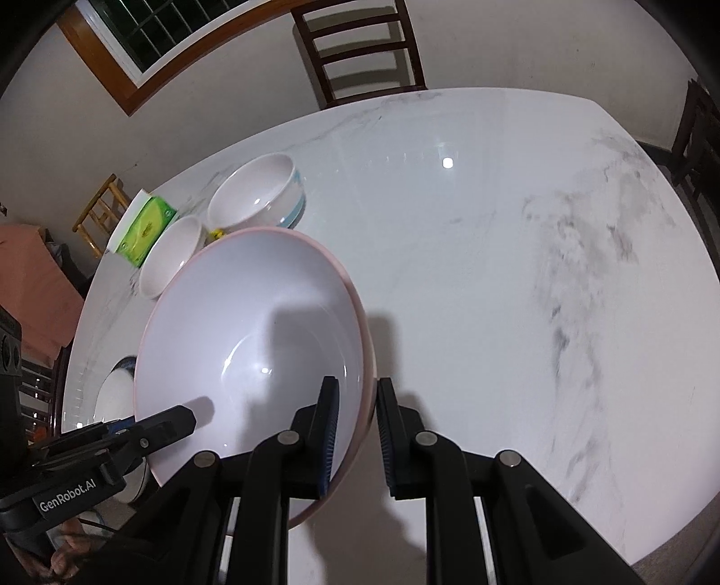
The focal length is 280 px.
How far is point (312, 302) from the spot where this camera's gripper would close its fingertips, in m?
0.060

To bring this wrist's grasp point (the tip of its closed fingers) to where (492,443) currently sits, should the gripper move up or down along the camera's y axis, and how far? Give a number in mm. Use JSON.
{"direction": "down", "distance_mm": 55}

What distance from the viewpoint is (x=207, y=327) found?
0.166 meters

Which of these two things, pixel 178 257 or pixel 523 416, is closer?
pixel 523 416

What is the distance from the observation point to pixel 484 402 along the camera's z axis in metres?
0.173

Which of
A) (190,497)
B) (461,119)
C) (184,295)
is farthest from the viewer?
(461,119)

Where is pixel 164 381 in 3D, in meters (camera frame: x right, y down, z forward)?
(-0.122, 0.045, 0.142)

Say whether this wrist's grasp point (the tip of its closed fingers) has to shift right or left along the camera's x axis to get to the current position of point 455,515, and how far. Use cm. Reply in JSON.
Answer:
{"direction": "right", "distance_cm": 2.1}

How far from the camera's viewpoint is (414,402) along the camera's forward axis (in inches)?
7.42

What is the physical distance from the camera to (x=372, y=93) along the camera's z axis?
2.352ft

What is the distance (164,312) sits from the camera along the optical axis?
145 millimetres

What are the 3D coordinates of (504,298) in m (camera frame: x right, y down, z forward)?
(0.119, -0.010, 0.198)

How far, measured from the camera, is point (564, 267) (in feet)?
0.622

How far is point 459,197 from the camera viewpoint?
250 millimetres

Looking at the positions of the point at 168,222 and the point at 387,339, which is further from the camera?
the point at 168,222

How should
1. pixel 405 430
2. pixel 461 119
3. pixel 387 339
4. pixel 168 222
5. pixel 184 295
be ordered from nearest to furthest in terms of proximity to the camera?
pixel 405 430, pixel 184 295, pixel 387 339, pixel 461 119, pixel 168 222

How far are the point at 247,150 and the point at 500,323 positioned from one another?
1.694ft

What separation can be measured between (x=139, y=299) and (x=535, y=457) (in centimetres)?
54.5

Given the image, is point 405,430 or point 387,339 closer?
point 405,430

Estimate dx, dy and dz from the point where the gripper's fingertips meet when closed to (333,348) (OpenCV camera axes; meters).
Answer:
(-0.014, -0.015, 0.032)

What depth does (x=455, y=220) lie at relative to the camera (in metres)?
0.240

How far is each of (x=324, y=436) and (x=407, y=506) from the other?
0.134 meters

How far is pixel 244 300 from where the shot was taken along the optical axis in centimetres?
17.0

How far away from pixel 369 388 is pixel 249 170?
0.306 metres

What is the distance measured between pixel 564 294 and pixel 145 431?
0.303 metres

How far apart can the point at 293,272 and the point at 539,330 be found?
0.600ft

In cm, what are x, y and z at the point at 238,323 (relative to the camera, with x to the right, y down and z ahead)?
(-7.9, 0.8, 17.5)
